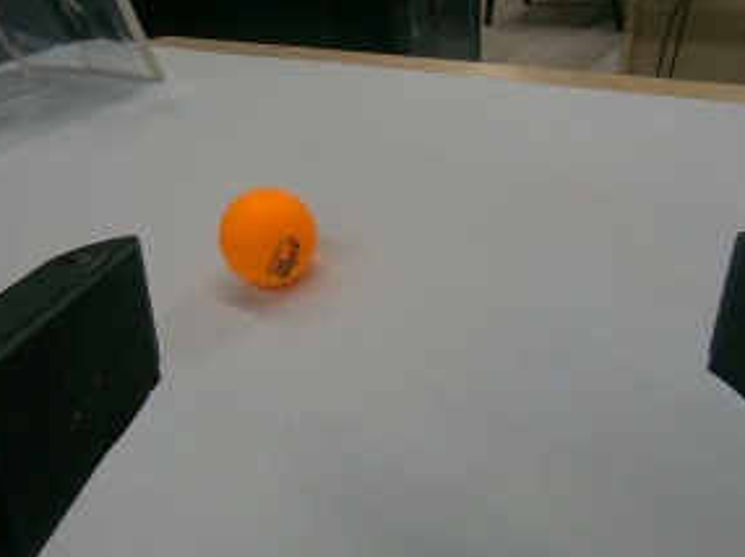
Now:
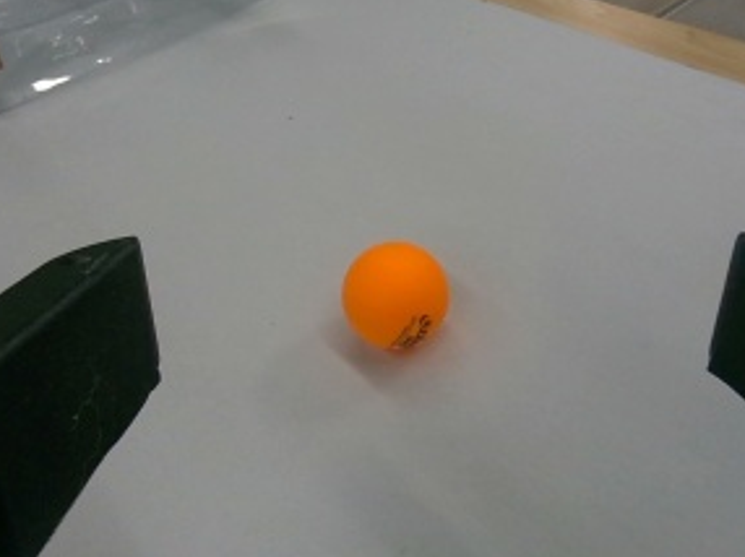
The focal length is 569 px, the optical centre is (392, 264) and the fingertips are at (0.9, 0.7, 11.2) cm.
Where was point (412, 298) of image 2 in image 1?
[280, 224]
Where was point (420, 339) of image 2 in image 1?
[293, 266]
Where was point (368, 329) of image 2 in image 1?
[243, 263]
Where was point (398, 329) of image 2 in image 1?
[269, 251]
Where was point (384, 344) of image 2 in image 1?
[260, 275]
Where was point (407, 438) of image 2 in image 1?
[291, 348]
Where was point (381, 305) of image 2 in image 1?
[251, 235]
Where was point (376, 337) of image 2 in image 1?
[251, 269]
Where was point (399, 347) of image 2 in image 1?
[275, 276]
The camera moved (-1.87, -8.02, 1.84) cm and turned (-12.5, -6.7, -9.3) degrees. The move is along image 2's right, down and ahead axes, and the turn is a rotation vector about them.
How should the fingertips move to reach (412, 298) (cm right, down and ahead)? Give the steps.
Match in image 1: (280, 224)
Lens distortion: small
Without the rotation = (280, 224) rotated by (12.5, 6.7, 9.3) degrees = (363, 84)
Shift in y = 84 − 298 = -214 px
Pixels from centre = 84 − 264 = -180 px
Depth = (focal length × move down − pixels from centre × move ahead) ÷ shift = (569 × (-8.02) − (-180) × 1.84) ÷ (-214) = (-4563.38 − (-331.2)) ÷ (-214) = -4232.18 ÷ (-214) = 19.8 cm
Right of the camera = (x − centre x) × depth ÷ focal length = (412 − 392) × 19.8 ÷ 569 = 0.7 cm
Down from the camera = (y − centre y) × depth ÷ focal length = (298 − 264) × 19.8 ÷ 569 = 1.2 cm
Offset = (right, down, depth) − fingertips = (0.7, 1.2, 19.8) − (0.9, 0.7, 11.2) = (-0.2, 0.5, 8.6) cm
Between the fingers? no
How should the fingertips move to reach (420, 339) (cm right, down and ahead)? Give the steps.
Match in image 1: (293, 266)
Lens distortion: small
Without the rotation = (293, 266) rotated by (12.5, 6.7, 9.3) degrees = (370, 130)
Shift in y = 130 − 339 = -209 px
Pixels from centre = 130 − 264 = -134 px
Depth = (focal length × move down − pixels from centre × move ahead) ÷ shift = (569 × (-8.02) − (-134) × 1.84) ÷ (-209) = (-4563.38 − (-246.56)) ÷ (-209) = -4316.82 ÷ (-209) = 20.7 cm
Right of the camera = (x − centre x) × depth ÷ focal length = (420 − 392) × 20.7 ÷ 569 = 1.0 cm
Down from the camera = (y − centre y) × depth ÷ focal length = (339 − 264) × 20.7 ÷ 569 = 2.7 cm
Offset = (right, down, depth) − fingertips = (1.0, 2.7, 20.7) − (0.9, 0.7, 11.2) = (0.1, 2.0, 9.5) cm
Between the fingers? no
